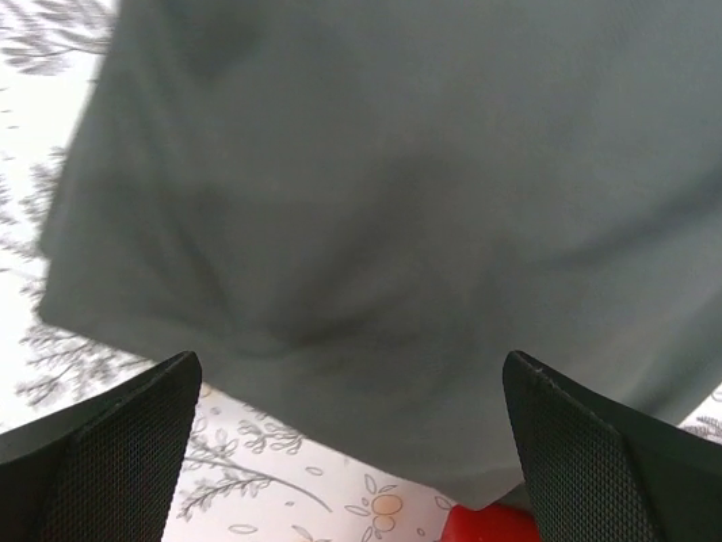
- the spot at (584,338) farther than the spot at (91,539) by: 118 mm.
- distance from the spot at (140,241) to the spot at (584,338): 168 mm.
- the spot at (640,126) z-depth: 182 mm.
- distance between the spot at (91,539) and the spot at (271,26): 146 mm.
